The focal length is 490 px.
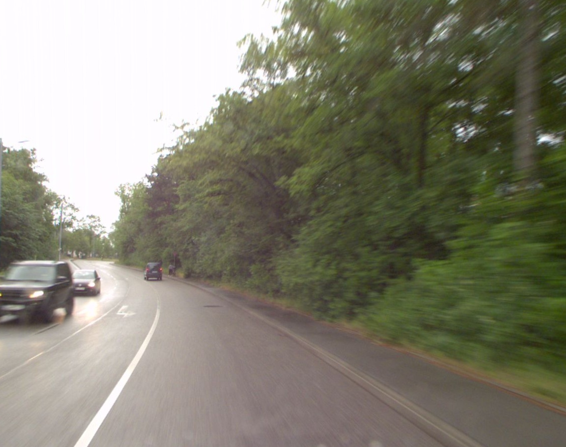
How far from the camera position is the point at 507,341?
7288mm

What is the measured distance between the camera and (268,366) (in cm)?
766

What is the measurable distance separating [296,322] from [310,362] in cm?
479

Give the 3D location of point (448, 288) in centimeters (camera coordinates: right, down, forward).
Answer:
(262, 110, 852)

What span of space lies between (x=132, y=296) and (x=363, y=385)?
2171 cm

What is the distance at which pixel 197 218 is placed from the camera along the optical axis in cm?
4703

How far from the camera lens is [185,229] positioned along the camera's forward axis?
1763 inches

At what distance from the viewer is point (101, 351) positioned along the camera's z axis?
8.68 metres

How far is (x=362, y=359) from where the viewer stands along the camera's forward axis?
7745 millimetres

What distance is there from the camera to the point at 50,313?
13.8 meters

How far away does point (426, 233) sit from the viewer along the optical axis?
1223cm

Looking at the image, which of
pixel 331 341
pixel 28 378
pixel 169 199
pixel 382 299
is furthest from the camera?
pixel 169 199

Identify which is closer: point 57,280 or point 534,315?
point 534,315

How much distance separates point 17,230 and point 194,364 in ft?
108

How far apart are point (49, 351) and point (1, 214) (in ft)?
95.4

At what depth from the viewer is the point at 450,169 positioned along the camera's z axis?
10.8 m

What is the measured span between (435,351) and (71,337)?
7876 millimetres

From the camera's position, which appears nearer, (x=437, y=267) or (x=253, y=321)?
(x=437, y=267)

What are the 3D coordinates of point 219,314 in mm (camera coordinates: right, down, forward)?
(-2287, 3100, 16340)

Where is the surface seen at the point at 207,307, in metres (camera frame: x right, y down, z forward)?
(-3.21, 3.40, 19.33)

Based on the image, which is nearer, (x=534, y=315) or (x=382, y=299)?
(x=534, y=315)

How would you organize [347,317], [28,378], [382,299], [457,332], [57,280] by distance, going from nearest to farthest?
[28,378] < [457,332] < [382,299] < [347,317] < [57,280]

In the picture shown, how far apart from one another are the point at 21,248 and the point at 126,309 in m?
20.2
